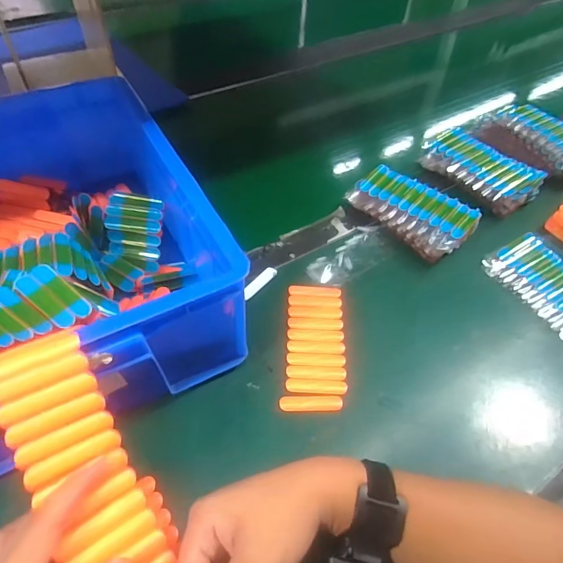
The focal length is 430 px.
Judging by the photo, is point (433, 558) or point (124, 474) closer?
point (124, 474)

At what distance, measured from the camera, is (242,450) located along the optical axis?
41.8cm

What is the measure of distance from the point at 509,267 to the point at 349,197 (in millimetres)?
226

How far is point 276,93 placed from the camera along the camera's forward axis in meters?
1.743

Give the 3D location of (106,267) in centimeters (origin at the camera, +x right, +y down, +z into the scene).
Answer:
(-20.5, -1.6, 49.9)

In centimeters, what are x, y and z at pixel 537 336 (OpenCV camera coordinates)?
(30.1, 6.5, 50.1)

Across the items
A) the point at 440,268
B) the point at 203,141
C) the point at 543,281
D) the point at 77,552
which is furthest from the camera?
the point at 203,141

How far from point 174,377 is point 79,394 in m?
0.118

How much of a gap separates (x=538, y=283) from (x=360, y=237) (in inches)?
8.85

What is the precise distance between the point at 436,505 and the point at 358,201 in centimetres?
37.7

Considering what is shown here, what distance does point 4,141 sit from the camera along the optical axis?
0.551 meters

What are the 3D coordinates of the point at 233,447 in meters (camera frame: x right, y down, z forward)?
(-0.047, 0.163, 0.419)

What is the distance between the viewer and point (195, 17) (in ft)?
5.510

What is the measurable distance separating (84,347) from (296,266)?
0.964 ft

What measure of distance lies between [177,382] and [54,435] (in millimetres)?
134

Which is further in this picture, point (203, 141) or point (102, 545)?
point (203, 141)

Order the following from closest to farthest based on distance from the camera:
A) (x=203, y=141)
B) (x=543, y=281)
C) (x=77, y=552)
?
(x=77, y=552), (x=543, y=281), (x=203, y=141)

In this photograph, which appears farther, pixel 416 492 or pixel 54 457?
pixel 416 492

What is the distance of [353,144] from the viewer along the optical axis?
168.3 cm

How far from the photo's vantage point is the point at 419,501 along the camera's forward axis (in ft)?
1.292

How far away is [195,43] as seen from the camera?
1.718m

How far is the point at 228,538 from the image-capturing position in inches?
11.15

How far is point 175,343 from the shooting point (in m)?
0.377
